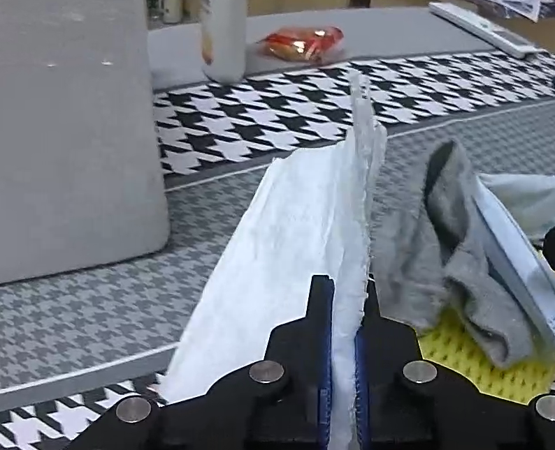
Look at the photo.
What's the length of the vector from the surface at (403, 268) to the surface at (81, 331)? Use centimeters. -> The distance is about 14.7cm.
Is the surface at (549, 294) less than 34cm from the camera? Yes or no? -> yes
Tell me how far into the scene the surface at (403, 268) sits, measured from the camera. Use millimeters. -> It's roughly 157mm from the lens.
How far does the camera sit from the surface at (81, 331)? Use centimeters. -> About 18.5cm.
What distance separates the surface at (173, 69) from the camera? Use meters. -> I'd estimate 0.375m.
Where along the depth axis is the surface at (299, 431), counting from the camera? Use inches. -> I'd estimate 2.8in.
